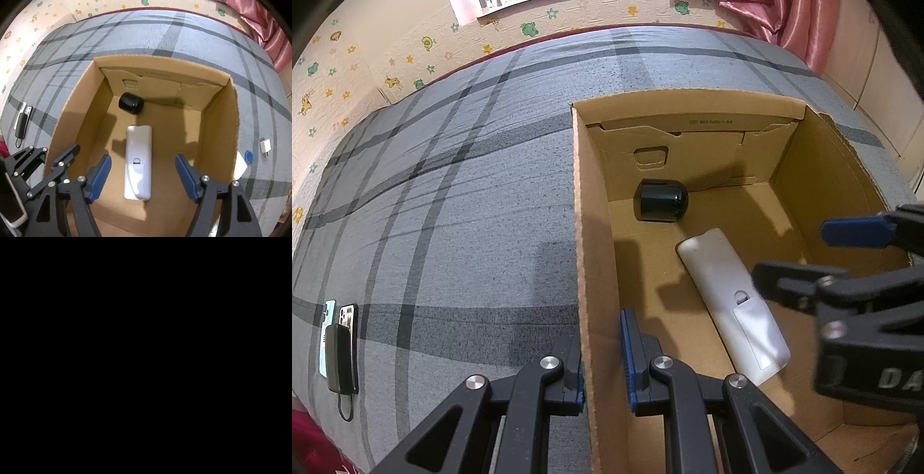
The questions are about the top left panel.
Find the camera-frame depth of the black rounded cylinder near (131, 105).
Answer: 20.2 centimeters
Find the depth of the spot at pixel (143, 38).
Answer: 32.1 centimeters
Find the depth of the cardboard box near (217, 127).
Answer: 14.0 centimeters
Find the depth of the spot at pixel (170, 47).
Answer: 28.7 centimeters
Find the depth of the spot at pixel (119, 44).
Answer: 32.9 centimeters
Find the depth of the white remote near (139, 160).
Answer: 18.1 centimeters
